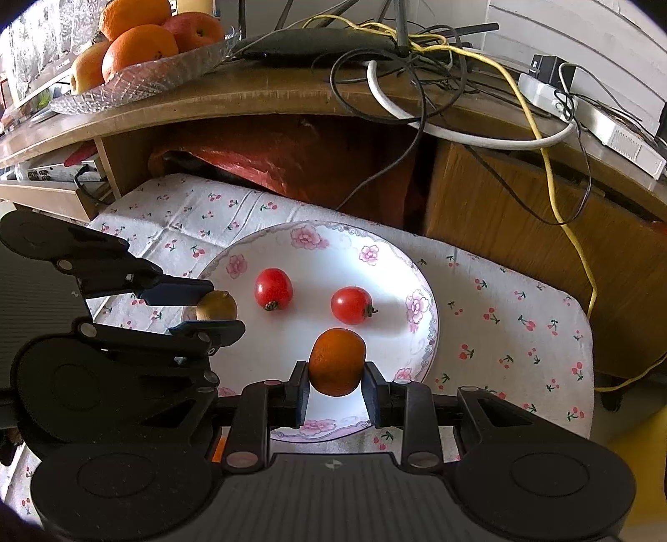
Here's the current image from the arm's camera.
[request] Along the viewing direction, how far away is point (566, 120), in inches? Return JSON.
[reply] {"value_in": 9.3}
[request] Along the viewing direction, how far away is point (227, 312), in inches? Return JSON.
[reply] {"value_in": 7.2}
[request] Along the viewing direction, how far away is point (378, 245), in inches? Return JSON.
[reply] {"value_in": 10.0}
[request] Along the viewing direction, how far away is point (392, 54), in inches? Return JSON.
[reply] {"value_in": 9.7}
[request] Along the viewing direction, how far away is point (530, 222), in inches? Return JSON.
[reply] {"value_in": 9.1}
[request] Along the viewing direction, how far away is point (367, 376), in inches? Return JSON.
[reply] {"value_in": 4.9}
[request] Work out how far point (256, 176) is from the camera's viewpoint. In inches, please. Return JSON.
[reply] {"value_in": 12.4}
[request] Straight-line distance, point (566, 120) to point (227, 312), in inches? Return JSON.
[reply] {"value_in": 15.5}
